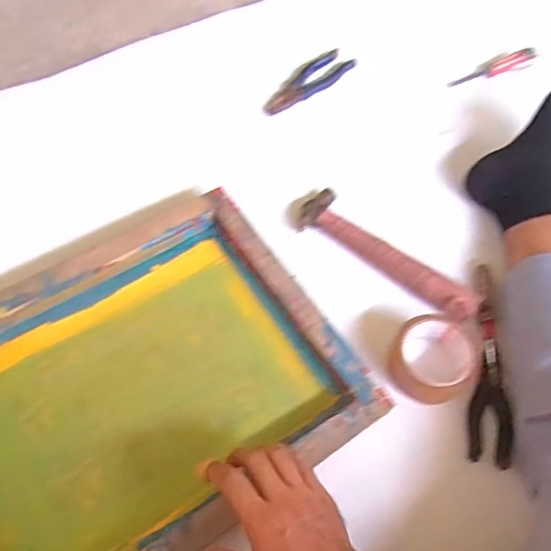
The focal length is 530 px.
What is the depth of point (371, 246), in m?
0.69
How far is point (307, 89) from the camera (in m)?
0.88
